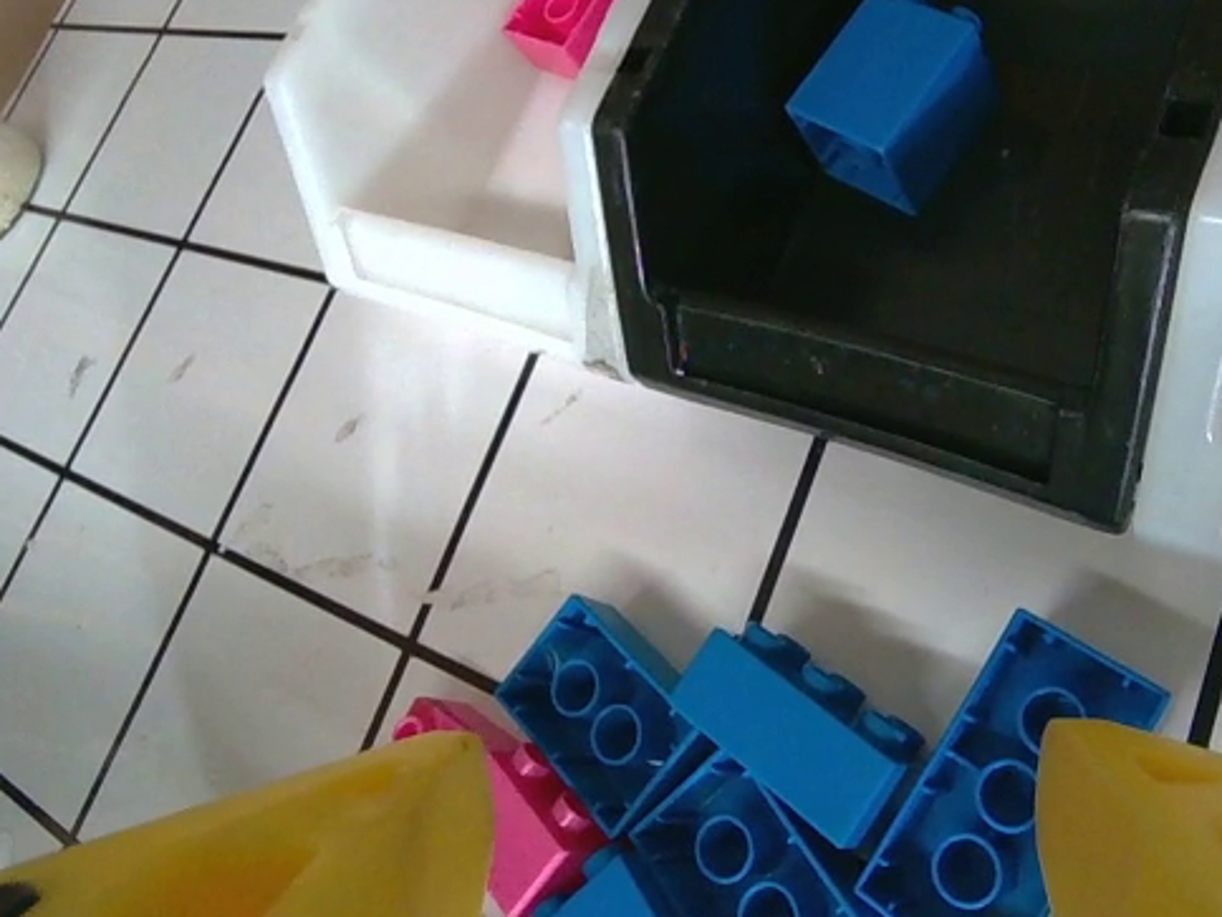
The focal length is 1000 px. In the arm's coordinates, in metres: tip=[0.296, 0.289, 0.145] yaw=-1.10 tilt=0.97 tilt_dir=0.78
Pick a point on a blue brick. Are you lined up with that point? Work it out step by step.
Blue brick: pixel (953, 870)
Spot straight below the gripper: (1003, 826)
Error right in the image ≈ -0.011 m
Error up in the image ≈ -0.007 m
Image right, in the arm's axes = (cos(yaw), sin(yaw)) = (cos(-1.10), sin(-1.10)) = (0.454, -0.891)
Image up, in the arm's axes = (-sin(yaw), cos(yaw)) = (0.891, 0.454)
Move = error right × image right + error up × image up = -0.011 × (0.454, -0.891) + (-0.007) × (0.891, 0.454) = (-0.011, 0.007) m
Target = tip + move = (0.296, 0.289) + (-0.011, 0.007) = (0.285, 0.296) m
Length of the move = √((-0.011)² + 0.007²) = 0.013 m
Lined up (within 0.02 m)? 0.013 < 0.02, so yes
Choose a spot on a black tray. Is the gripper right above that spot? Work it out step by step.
Black tray: pixel (1021, 390)
Spot straight below the gripper: (1003, 826)
Error right in the image ≈ 0.018 m
Error up in the image ≈ 0.075 m
Image right, in the arm's axes = (cos(yaw), sin(yaw)) = (cos(-1.10), sin(-1.10)) = (0.454, -0.891)
Image up, in the arm's axes = (-sin(yaw), cos(yaw)) = (0.891, 0.454)
Move = error right × image right + error up × image up = 0.018 × (0.454, -0.891) + 0.075 × (0.891, 0.454) = (0.075, 0.018) m
Target = tip + move = (0.296, 0.289) + (0.075, 0.018) = (0.371, 0.307) m
Length of the move = √(0.075² + 0.018²) = 0.077 m
Lined up (within 0.02 m)? 0.077 ≥ 0.02, so no
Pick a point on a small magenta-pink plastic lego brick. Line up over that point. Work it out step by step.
Small magenta-pink plastic lego brick: pixel (554, 23)
Spot straight below the gripper: (1003, 826)
Error right in the image ≈ -0.108 m
Error up in the image ≈ 0.239 m
Image right, in the arm's axes = (cos(yaw), sin(yaw)) = (cos(-1.10), sin(-1.10)) = (0.454, -0.891)
Image up, in the arm's axes = (-sin(yaw), cos(yaw)) = (0.891, 0.454)
Move = error right × image right + error up × image up = -0.108 × (0.454, -0.891) + 0.239 × (0.891, 0.454) = (0.164, 0.205) m
Target = tip + move = (0.296, 0.289) + (0.164, 0.205) = (0.460, 0.494) m
Length of the move = √(0.164² + 0.205²) = 0.263 m
Lined up before moving (within 0.02 m)? 0.263 ≥ 0.02, so no
